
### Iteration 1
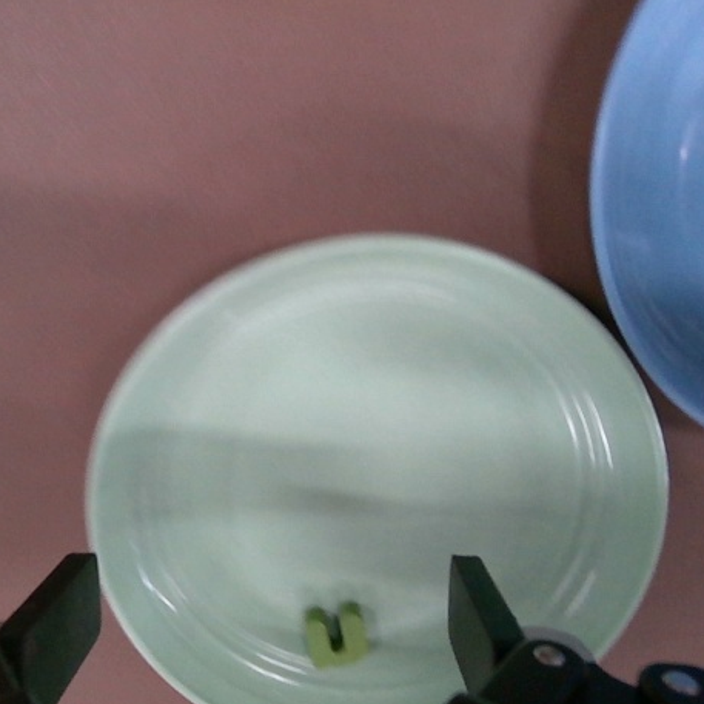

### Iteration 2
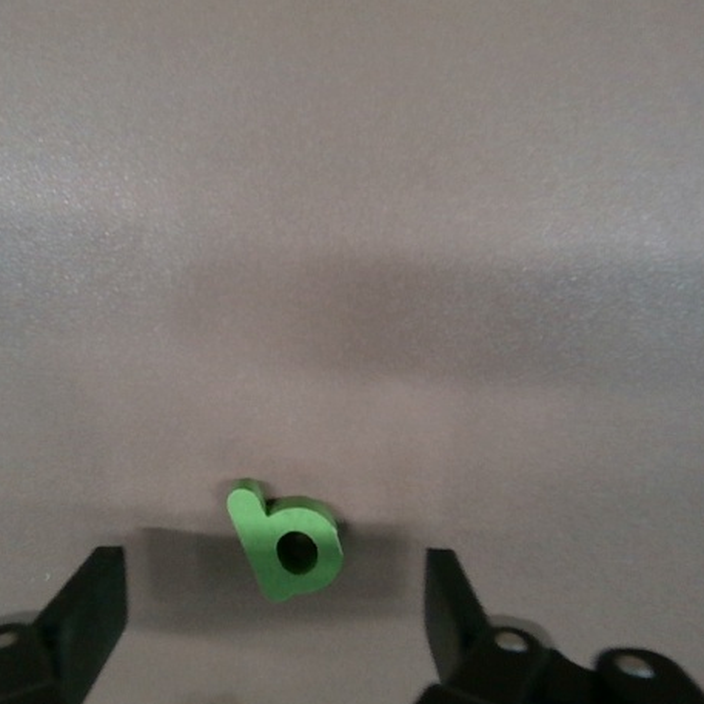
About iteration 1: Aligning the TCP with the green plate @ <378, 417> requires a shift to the right.
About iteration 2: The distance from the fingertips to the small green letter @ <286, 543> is 15 mm.
